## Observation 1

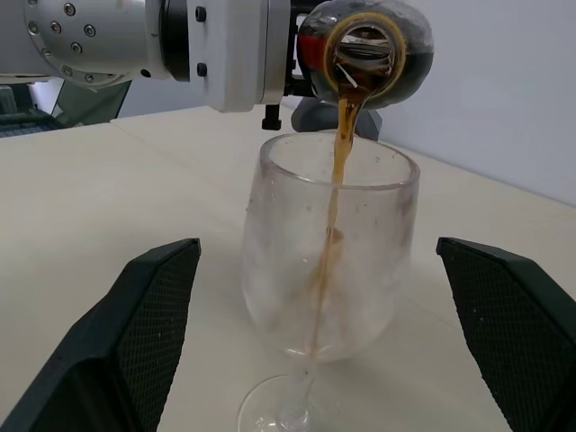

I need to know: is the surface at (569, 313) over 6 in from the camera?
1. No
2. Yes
1
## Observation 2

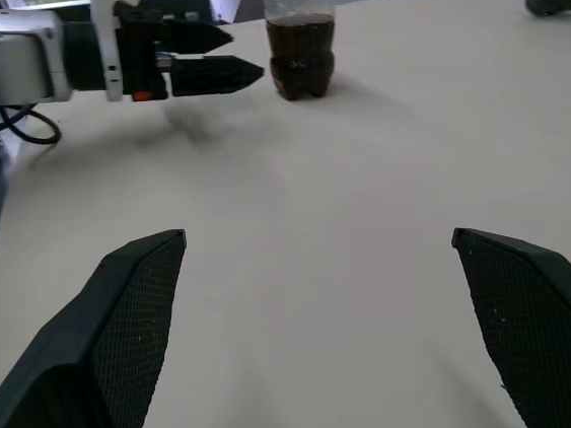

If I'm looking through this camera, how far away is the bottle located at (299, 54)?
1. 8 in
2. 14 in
2
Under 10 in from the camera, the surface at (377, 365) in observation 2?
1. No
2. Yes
2
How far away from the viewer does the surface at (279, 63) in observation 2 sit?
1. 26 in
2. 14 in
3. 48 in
2
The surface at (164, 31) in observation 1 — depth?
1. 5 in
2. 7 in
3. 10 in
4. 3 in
2
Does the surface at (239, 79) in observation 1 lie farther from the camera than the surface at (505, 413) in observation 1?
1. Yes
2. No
1
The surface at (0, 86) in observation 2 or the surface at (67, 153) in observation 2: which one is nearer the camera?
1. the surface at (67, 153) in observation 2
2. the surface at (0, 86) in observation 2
2
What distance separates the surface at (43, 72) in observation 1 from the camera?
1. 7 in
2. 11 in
1
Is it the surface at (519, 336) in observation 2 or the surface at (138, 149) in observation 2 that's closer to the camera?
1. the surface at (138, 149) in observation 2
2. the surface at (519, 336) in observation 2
2
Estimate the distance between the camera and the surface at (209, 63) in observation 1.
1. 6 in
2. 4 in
1
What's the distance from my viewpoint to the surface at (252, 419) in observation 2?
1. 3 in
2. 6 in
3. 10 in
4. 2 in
2
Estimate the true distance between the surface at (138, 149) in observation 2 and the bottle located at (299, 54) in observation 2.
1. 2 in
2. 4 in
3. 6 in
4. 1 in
3
